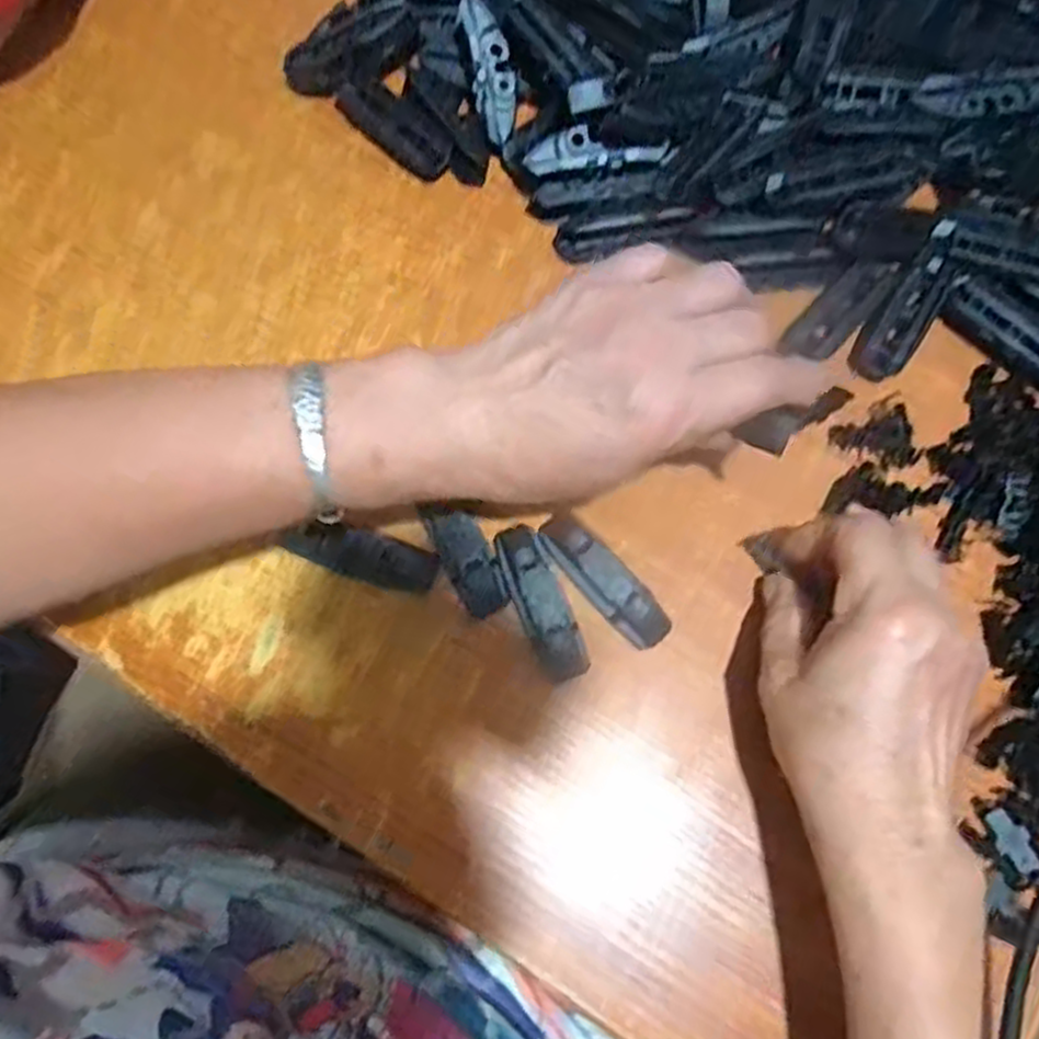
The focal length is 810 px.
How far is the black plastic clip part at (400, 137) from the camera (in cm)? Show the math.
Edges: (345, 83), (448, 169)
Actual size ≈ 7.0 cm
Size in the image = sqrt((448 - 345)^2 + (169 - 83)^2) = 134 px
Depth = focal length * actual size / size in the image = 810 * 7.0 / 134 = 42.3 cm
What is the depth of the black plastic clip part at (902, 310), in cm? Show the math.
Edges: (955, 223), (852, 369)
Actual size ≈ 8.7 cm
Size in the image = sqrt((955 - 852)^2 + (369 - 223)^2) = 179 px
Depth = focal length * actual size / size in the image = 810 * 8.7 / 179 = 39.4 cm
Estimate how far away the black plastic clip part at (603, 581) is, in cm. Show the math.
Edges: (545, 520), (661, 642)
Actual size ≈ 7.6 cm
Size in the image = sqrt((661 - 545)^2 + (642 - 520)^2) = 168 px
Depth = focal length * actual size / size in the image = 810 * 7.6 / 168 = 36.6 cm
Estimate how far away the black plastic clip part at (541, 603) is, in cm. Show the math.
Edges: (510, 528), (573, 678)
Actual size ≈ 7.3 cm
Size in the image = sqrt((573 - 510)^2 + (678 - 528)^2) = 163 px
Depth = focal length * actual size / size in the image = 810 * 7.3 / 163 = 36.3 cm
